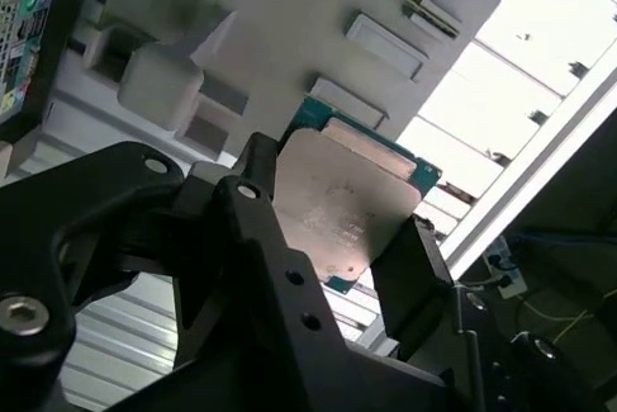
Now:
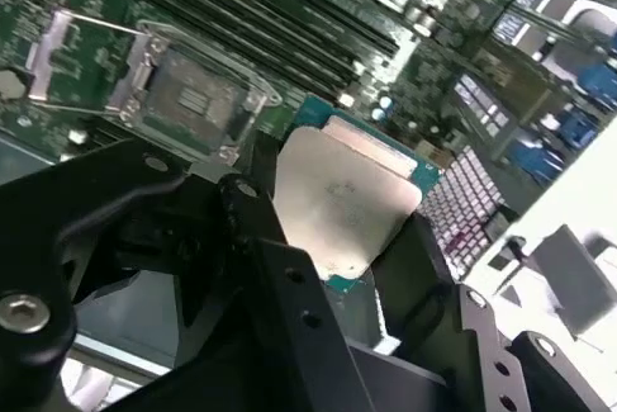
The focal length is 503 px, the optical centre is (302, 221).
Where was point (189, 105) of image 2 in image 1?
out of view
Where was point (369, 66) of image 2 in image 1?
out of view
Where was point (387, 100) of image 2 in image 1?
out of view
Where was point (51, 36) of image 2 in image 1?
out of view
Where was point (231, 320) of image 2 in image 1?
on the gripper
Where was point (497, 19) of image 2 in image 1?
out of view
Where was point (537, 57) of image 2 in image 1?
out of view
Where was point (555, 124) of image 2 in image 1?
out of view
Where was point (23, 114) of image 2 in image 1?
out of view
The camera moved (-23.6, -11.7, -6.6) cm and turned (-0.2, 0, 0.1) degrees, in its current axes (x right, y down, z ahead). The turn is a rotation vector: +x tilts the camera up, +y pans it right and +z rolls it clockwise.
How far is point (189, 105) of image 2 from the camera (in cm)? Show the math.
In image 1: out of view, so can't triangulate
Estimated depth ≈ 34.3 cm
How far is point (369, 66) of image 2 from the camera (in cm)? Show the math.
In image 1: out of view, so can't triangulate
Estimated depth ≈ 32.9 cm
